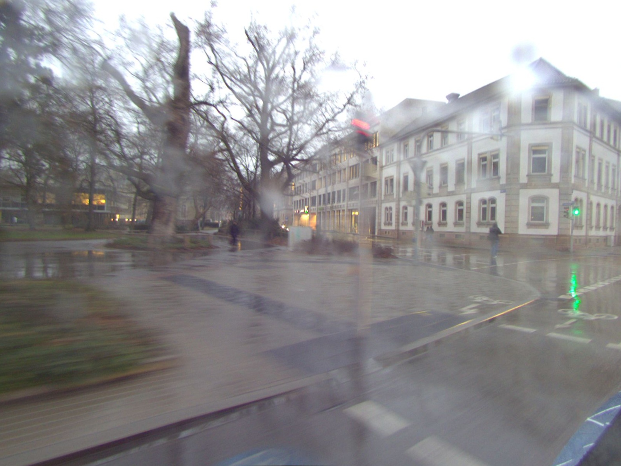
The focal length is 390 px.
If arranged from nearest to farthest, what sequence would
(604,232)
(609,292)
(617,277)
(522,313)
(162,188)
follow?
(609,292), (617,277), (162,188), (522,313), (604,232)

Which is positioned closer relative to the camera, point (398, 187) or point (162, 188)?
point (162, 188)

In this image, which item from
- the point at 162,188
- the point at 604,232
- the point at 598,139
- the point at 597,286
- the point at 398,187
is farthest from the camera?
the point at 398,187

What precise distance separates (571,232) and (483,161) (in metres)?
8.74

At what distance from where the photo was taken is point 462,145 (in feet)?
122

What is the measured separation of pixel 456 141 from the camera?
38109 mm

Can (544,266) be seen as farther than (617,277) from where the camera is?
Yes

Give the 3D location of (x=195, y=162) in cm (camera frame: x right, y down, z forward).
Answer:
(-570, -336, 1868)

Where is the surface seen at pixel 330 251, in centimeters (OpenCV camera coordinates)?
(97, 88, 1871)

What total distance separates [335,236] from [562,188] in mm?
19213

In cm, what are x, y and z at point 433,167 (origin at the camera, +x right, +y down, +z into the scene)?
(1306, -674, 4190)

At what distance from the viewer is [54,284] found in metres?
6.11

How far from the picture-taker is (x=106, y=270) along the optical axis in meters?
10.3

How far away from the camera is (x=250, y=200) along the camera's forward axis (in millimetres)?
48673

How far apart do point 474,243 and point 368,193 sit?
2503 cm

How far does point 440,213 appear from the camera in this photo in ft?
133

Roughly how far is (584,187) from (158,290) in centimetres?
3442

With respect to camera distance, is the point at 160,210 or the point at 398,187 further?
the point at 398,187

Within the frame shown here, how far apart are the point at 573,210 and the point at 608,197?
13.0 m

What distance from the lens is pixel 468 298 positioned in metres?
8.61

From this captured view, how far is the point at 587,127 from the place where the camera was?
3150 cm

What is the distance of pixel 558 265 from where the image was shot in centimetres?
3003

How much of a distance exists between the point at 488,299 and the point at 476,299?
0.34 meters
